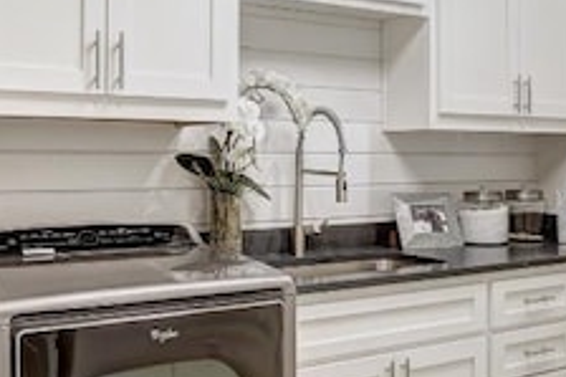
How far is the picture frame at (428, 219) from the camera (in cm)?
287.3
